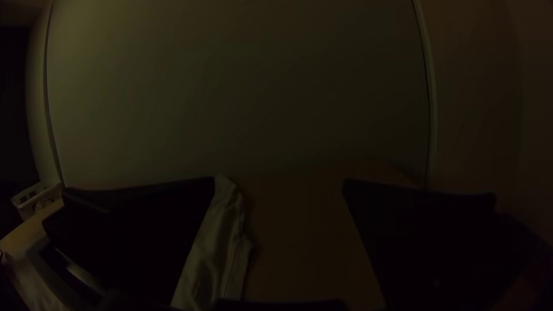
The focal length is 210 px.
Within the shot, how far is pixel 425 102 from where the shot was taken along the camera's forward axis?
0.538 meters

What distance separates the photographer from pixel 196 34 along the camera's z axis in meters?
0.485

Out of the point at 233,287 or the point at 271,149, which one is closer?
the point at 233,287

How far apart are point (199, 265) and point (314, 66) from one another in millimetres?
522

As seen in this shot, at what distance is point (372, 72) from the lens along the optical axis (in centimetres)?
51.3

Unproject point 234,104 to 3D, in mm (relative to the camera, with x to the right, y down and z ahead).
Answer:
(-117, -140, 549)

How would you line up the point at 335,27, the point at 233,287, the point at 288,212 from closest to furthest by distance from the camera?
1. the point at 233,287
2. the point at 288,212
3. the point at 335,27

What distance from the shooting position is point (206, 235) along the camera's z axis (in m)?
0.318

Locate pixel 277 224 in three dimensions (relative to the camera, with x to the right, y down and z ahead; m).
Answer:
(0.002, 0.118, 0.336)

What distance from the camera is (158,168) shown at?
62.0 centimetres

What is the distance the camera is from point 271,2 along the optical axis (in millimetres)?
451

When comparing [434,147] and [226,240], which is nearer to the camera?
[226,240]

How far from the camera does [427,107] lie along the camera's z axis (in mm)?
543

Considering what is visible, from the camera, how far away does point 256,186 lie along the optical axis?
49.7cm

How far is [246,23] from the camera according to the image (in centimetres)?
47.4

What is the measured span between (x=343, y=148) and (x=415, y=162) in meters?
0.298

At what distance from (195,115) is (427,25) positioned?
82.5 cm

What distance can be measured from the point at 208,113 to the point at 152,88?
21.9cm

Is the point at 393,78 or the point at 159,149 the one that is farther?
the point at 159,149

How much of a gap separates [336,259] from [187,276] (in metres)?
0.195

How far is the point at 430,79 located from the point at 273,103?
1.791ft

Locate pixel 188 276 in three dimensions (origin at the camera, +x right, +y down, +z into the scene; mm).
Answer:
(-115, 164, 219)

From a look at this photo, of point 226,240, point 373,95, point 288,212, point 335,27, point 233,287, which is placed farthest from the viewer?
point 373,95
